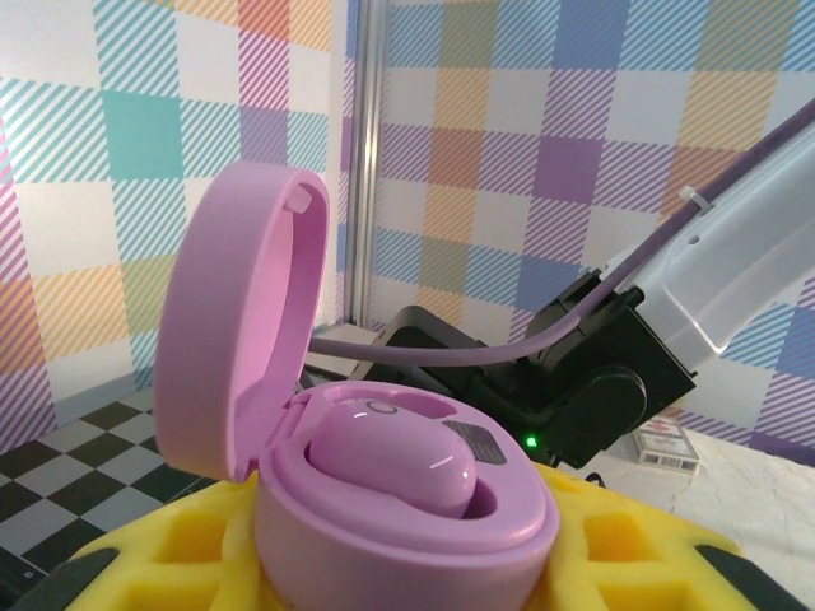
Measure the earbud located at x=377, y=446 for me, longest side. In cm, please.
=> ~2 cm
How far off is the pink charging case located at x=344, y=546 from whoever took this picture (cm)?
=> ~5 cm
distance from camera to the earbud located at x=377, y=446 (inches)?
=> ~2 in
